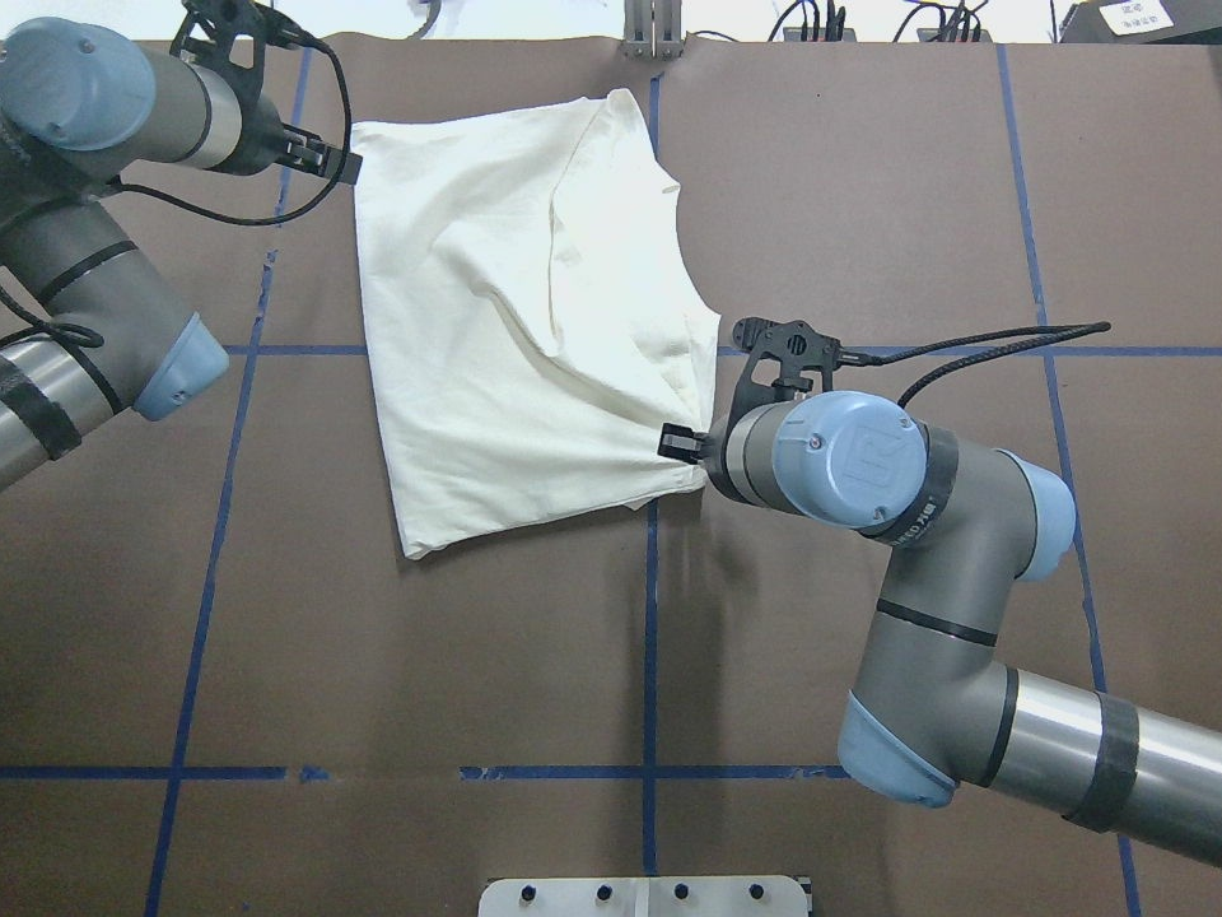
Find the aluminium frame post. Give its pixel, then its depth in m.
(651, 28), 0.990 m
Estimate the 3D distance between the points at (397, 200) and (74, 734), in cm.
58.0
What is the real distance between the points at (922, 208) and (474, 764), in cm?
72.2
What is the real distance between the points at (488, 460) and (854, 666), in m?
0.382
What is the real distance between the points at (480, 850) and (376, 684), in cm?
16.8
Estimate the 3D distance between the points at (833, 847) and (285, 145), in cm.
73.6
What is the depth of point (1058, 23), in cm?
118.3
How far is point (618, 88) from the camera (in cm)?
100.4
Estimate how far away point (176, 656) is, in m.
0.787
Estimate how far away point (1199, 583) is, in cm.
82.1
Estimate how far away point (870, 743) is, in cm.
53.7
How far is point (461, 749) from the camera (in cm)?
76.2
